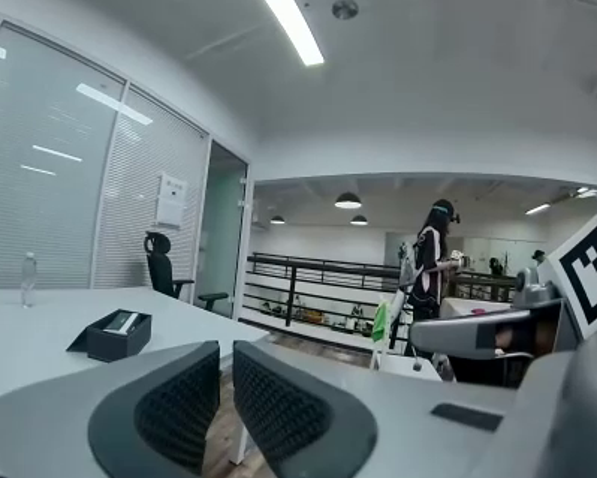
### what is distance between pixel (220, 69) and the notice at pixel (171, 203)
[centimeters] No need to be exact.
190 centimeters

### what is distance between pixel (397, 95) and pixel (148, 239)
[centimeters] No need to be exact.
320 centimeters

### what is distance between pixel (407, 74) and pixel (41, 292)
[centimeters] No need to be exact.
392 centimeters

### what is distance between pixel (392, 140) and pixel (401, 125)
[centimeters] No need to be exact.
23 centimeters

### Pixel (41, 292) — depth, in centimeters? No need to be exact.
62 centimeters

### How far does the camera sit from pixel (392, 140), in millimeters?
2596 millimeters

